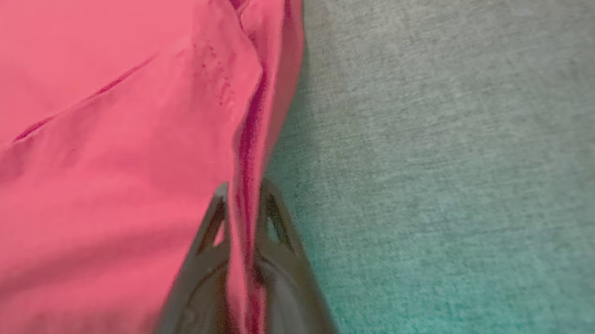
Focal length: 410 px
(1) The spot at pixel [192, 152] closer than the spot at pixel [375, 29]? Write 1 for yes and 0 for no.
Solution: 1
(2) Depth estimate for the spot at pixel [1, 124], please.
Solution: 16 cm.
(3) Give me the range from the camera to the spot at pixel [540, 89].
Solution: 12 cm.
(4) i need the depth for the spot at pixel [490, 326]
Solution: 10 cm.
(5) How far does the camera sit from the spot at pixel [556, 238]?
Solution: 10 cm.
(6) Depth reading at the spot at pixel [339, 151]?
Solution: 12 cm.
